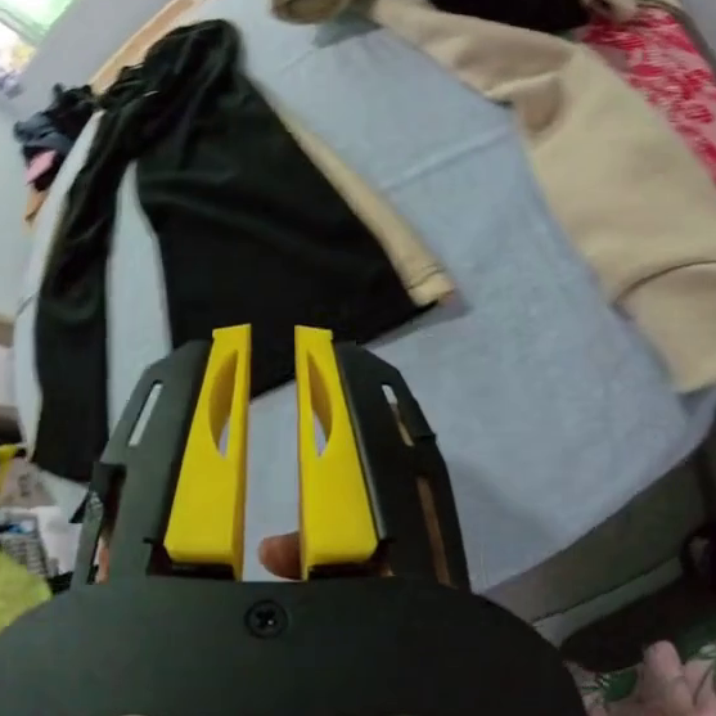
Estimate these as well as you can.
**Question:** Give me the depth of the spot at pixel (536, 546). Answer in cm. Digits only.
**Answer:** 16

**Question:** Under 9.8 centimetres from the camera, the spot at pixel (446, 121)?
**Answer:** No.

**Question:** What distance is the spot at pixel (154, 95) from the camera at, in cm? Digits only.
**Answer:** 37

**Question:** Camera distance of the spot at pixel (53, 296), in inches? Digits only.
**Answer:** 15

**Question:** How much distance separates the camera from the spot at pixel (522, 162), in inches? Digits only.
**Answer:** 8

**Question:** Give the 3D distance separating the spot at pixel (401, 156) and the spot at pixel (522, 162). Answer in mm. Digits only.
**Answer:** 86

